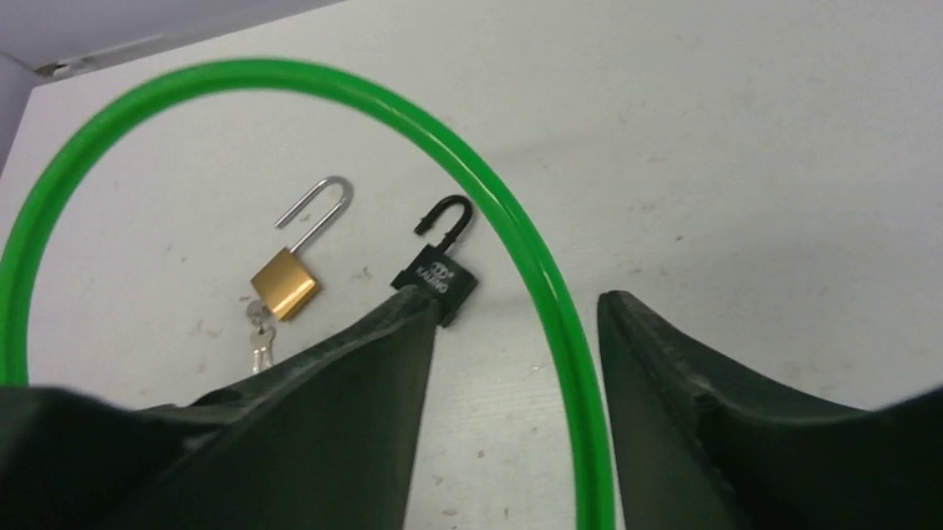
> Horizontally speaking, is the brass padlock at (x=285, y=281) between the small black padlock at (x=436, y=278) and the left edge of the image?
yes
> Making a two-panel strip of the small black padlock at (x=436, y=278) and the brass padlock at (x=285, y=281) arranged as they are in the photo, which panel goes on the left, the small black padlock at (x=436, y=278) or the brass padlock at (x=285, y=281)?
the brass padlock
